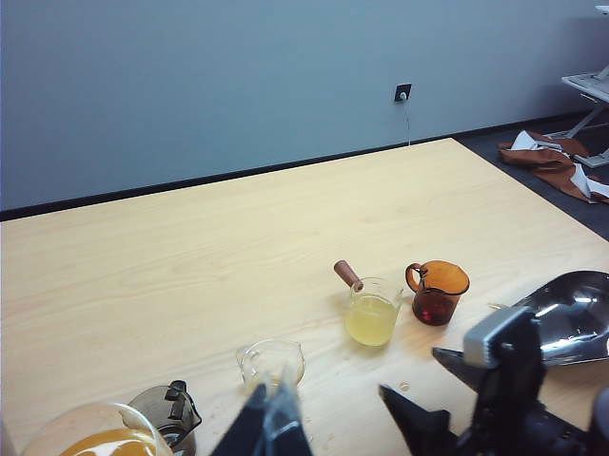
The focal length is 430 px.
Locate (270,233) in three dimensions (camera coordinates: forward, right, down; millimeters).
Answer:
(656, -64, 6)

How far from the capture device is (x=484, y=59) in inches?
95.17

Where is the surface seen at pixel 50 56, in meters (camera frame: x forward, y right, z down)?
(1.492, -0.901, -0.596)

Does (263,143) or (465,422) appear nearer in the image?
(465,422)

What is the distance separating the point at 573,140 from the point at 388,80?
136.7 cm

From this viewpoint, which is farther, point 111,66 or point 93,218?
point 111,66

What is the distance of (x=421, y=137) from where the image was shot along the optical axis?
2.566 m

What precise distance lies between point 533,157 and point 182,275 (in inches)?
93.97

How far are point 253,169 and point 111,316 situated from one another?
67.03 inches

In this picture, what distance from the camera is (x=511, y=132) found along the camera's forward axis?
2.881 meters

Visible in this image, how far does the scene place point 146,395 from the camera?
0.375 meters

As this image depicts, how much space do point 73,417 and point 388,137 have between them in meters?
2.388

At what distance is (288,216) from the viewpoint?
2.272 ft

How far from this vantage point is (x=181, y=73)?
1.727 metres

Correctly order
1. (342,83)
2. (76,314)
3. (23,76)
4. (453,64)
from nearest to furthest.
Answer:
(76,314) < (23,76) < (342,83) < (453,64)

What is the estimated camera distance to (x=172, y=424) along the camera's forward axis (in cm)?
37.5

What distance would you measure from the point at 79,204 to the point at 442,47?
1904mm

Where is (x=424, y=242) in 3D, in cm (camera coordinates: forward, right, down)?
(66.5, 17.3, 2.1)

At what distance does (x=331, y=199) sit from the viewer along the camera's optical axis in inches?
29.08

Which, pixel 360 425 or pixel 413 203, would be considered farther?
pixel 413 203

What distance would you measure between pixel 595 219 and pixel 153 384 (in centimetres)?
230.3

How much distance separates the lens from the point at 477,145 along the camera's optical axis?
2.688 metres

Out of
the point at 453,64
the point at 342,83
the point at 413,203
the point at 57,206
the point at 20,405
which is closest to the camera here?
the point at 20,405
